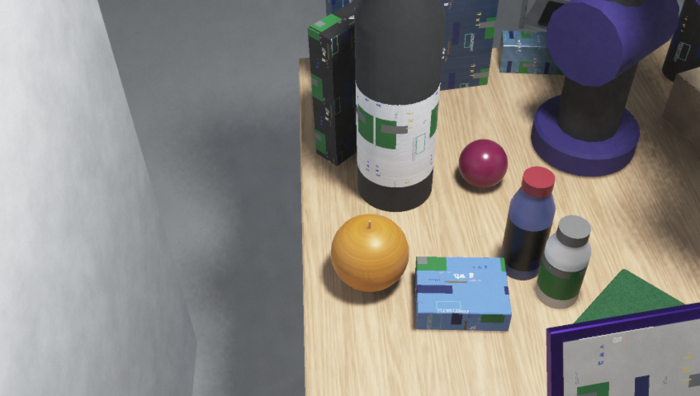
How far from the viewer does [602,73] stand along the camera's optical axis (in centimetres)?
79.6

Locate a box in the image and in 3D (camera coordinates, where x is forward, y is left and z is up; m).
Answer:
[461, 294], at (0.747, -0.110, -0.095)

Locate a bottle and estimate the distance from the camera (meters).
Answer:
[565, 263], 0.718 meters

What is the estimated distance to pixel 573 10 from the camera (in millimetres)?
785

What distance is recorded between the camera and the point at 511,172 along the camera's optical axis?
908 millimetres

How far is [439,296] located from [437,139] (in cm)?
27.1

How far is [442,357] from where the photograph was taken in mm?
730

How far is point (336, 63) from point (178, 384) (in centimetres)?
80.1

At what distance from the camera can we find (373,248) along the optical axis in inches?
29.07

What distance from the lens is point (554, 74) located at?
3.420 ft

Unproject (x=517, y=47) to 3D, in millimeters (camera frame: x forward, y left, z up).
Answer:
(1016, -224, 202)

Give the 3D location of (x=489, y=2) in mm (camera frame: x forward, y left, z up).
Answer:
(937, -173, 241)

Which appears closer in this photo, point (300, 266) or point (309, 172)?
point (309, 172)

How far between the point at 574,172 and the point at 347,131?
27.1 cm

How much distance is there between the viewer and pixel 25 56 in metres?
0.75

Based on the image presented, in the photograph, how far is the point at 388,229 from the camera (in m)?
0.75

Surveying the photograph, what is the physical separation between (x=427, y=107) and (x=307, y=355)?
0.903 ft

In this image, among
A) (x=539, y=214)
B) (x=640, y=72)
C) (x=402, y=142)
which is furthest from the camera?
(x=640, y=72)

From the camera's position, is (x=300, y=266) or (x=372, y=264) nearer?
(x=372, y=264)
